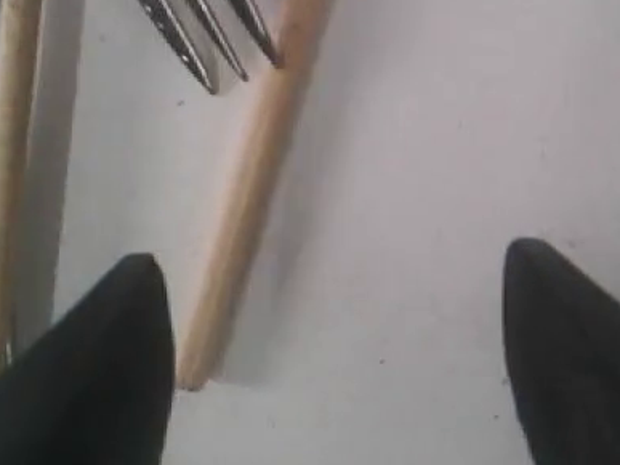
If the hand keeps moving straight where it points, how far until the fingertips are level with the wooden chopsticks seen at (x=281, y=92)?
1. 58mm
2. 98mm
1

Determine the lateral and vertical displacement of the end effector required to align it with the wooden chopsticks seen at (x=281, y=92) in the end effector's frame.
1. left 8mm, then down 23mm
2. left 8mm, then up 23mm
2

